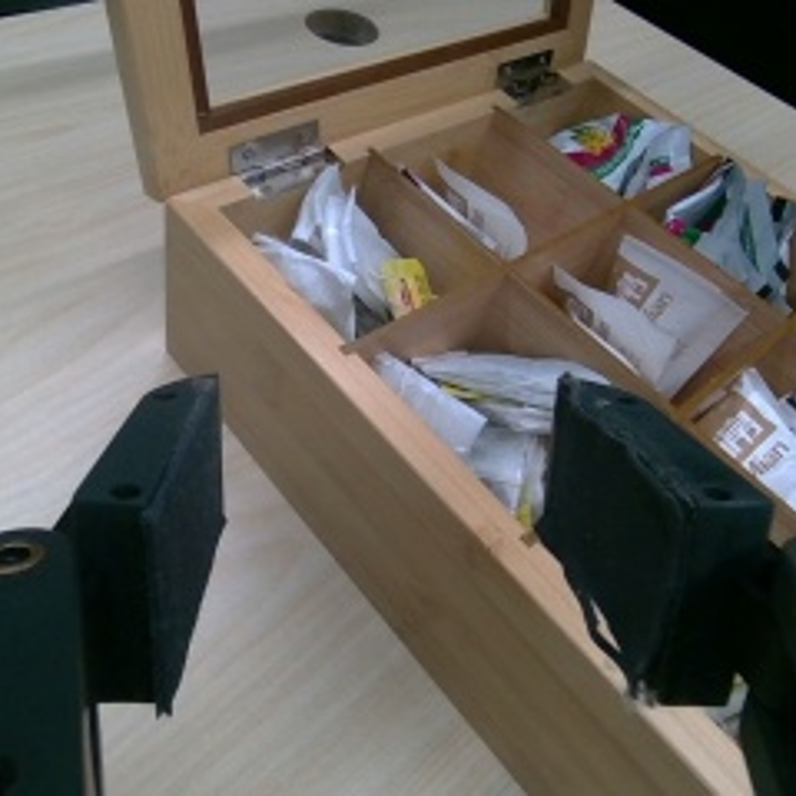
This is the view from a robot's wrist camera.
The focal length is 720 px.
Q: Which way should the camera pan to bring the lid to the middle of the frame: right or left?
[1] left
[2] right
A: [1]
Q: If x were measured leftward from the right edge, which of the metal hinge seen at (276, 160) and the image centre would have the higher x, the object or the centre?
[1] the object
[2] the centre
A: [1]
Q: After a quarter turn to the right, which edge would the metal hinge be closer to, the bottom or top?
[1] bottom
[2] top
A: [2]
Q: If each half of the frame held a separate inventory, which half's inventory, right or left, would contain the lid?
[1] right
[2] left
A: [2]
